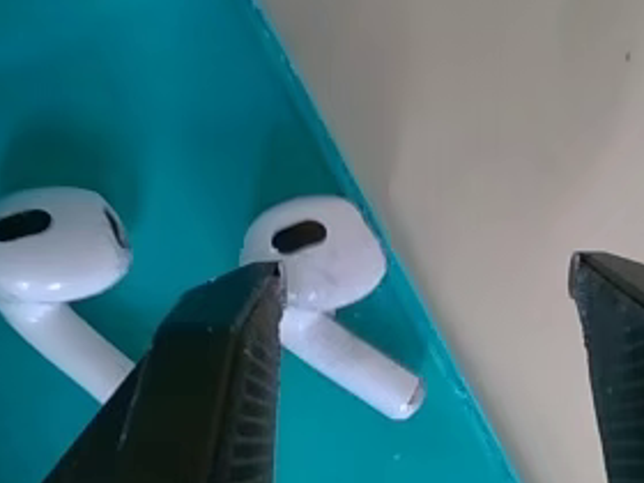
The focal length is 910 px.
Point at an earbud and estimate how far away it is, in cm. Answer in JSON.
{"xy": [51, 247], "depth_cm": 12.8}
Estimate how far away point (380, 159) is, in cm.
15.3
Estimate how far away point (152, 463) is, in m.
0.065
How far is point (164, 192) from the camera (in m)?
0.143
